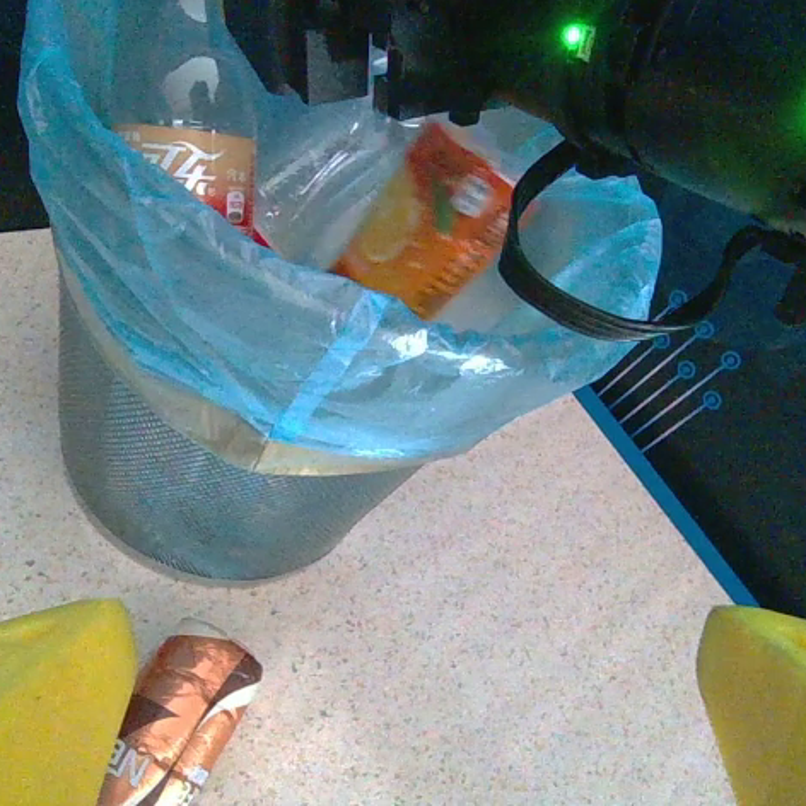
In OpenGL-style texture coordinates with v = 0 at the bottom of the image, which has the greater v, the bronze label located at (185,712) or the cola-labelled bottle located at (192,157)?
the cola-labelled bottle

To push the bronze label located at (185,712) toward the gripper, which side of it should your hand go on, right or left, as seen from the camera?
left

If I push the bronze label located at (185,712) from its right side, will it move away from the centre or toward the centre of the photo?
away from the centre

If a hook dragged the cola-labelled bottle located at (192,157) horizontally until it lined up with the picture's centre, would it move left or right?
right

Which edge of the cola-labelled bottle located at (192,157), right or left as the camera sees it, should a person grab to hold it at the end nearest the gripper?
right

